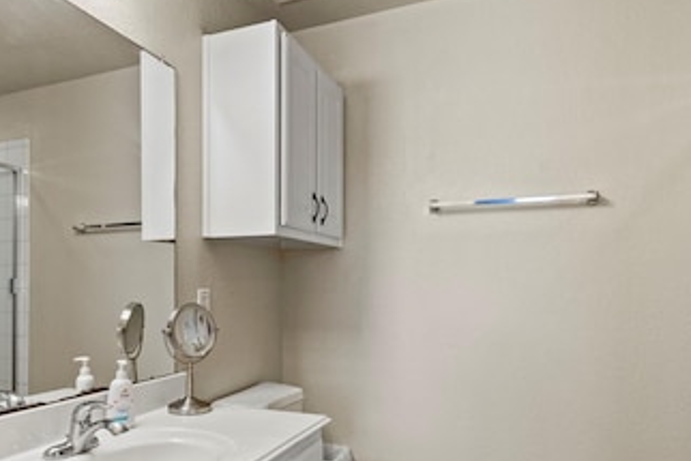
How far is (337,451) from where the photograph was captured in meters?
2.37

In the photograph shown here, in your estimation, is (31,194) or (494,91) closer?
(31,194)

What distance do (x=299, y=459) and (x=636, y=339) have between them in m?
1.47

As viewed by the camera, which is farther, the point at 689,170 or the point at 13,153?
the point at 689,170

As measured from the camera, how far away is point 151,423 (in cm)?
145

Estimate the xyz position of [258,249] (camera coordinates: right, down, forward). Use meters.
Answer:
(-0.40, 0.09, 2.43)

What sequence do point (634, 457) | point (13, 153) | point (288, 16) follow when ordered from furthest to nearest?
point (288, 16) → point (634, 457) → point (13, 153)

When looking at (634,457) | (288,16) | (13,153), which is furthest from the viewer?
(288,16)

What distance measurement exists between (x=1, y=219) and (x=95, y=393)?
0.53m

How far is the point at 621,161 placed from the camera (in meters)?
2.32

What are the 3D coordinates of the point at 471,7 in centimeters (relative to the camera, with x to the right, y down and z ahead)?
(50, -92, 254)

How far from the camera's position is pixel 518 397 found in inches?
91.4

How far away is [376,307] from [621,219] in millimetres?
1006

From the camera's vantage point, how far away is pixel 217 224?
1.97 meters

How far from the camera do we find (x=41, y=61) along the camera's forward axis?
1.34 m

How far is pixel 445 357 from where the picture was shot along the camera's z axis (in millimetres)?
2417

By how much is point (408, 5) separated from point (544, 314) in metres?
1.45

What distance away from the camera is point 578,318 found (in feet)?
7.54

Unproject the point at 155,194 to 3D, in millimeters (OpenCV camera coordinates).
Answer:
(-619, -113, 1723)

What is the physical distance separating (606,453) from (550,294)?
0.64m

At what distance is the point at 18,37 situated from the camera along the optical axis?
1278 mm

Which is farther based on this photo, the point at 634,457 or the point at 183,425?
the point at 634,457

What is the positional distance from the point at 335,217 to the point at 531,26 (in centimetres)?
109
